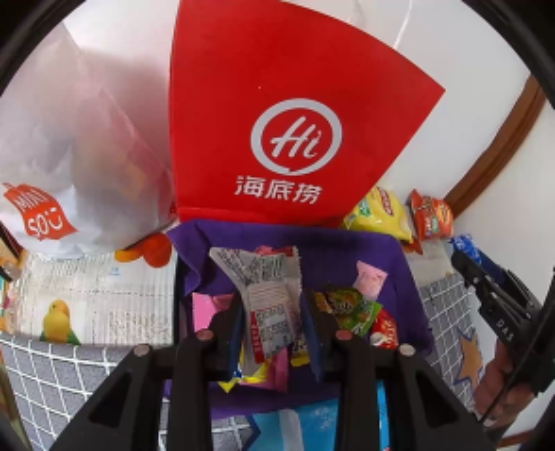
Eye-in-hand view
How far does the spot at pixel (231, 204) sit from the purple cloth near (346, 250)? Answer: 0.179m.
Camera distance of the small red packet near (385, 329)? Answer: 0.230m.
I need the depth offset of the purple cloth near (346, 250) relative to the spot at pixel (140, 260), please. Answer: 0.077m.
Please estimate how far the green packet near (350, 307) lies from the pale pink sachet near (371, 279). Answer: 0.080m.
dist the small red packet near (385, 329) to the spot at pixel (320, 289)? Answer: 0.104m.
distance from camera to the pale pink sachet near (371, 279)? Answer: 0.278m.
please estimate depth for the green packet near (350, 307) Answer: 0.220m.
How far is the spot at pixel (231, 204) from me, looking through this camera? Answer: 0.237m.
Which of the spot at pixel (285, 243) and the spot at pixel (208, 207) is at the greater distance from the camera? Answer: The spot at pixel (285, 243).
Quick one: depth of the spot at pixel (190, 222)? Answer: 0.232m.
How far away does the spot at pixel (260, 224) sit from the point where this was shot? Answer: 0.260m.
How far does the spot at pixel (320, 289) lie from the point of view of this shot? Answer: 0.266m.
